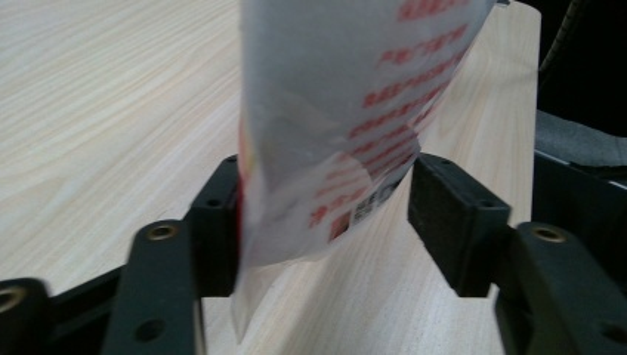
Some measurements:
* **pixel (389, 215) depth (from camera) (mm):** 181
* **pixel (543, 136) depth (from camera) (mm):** 1279
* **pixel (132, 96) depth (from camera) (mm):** 216
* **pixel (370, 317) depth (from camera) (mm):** 144
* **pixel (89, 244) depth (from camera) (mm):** 149
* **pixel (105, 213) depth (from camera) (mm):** 159
